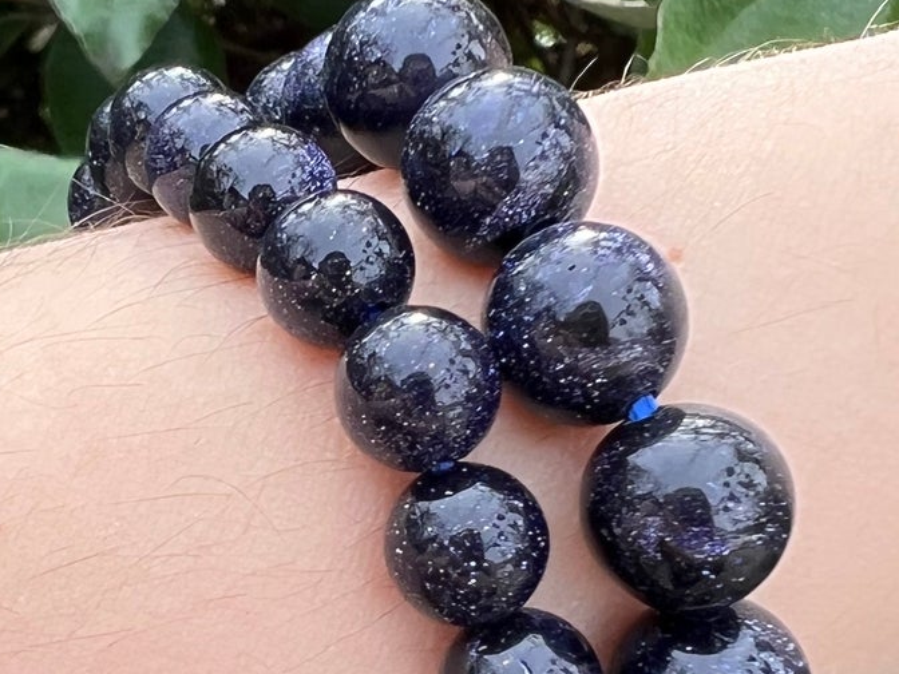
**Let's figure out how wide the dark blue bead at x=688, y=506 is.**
1.4 centimeters.

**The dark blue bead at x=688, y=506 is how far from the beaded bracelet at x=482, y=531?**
1.4 centimeters.

